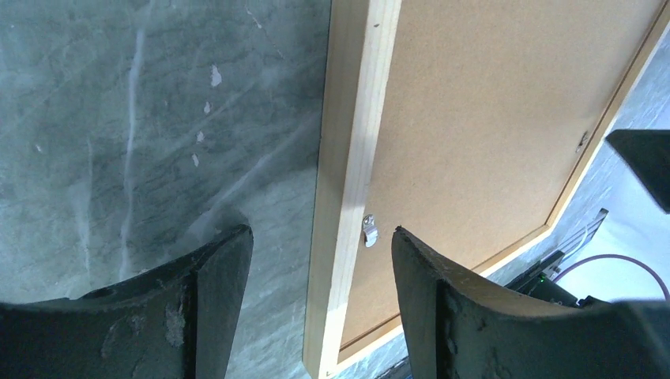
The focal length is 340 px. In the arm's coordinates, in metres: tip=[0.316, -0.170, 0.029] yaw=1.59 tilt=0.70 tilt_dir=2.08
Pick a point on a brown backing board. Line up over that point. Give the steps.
Brown backing board: pixel (508, 69)
Where the gripper would land: (295, 208)
Offset right in the picture ≈ 0.135 m
Offset up in the picture ≈ 0.049 m
Picture right, in the arm's axes = (cos(yaw), sin(yaw)) = (cos(1.59), sin(1.59)) = (-0.019, 1.000)
Picture up, in the arm's axes = (-sin(yaw), cos(yaw)) = (-1.000, -0.019)
Move = offset right · picture right + offset up · picture up = 0.135 · (-0.019, 1.000) + 0.049 · (-1.000, -0.019) = (-0.052, 0.134) m
New position = tip + move = (0.316, -0.170) + (-0.052, 0.134) = (0.264, -0.036) m
Length of the move = √((-0.052)² + 0.134²) = 0.144 m
Lined up already (within 0.02 m)? 0.144 ≥ 0.02, so no
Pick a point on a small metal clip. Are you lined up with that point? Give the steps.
Small metal clip: pixel (370, 233)
Where the gripper would land: (295, 208)
Offset right in the picture ≈ 0.042 m
Offset up in the picture ≈ -0.030 m
Picture right, in the arm's axes = (cos(yaw), sin(yaw)) = (cos(1.59), sin(1.59)) = (-0.019, 1.000)
Picture up, in the arm's axes = (-sin(yaw), cos(yaw)) = (-1.000, -0.019)
Move = offset right · picture right + offset up · picture up = 0.042 · (-0.019, 1.000) + (-0.030) · (-1.000, -0.019) = (0.029, 0.043) m
New position = tip + move = (0.316, -0.170) + (0.029, 0.043) = (0.345, -0.127) m
Length of the move = √(0.029² + 0.043²) = 0.052 m
Lined up (within 0.02 m)? 0.052 ≥ 0.02, so no
